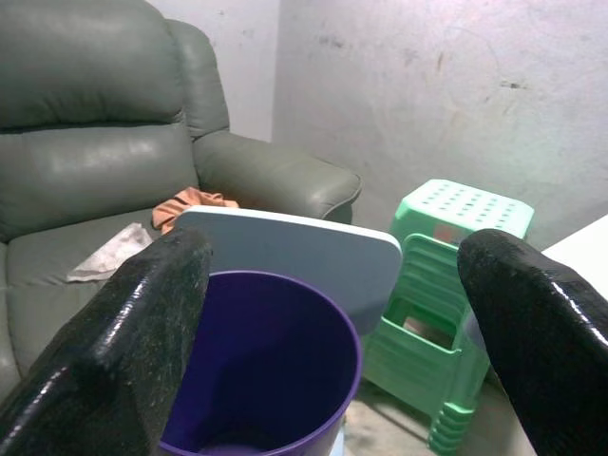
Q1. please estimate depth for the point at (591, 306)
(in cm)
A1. 6.3

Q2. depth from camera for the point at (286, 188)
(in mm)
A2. 937

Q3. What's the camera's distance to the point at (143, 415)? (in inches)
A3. 2.5

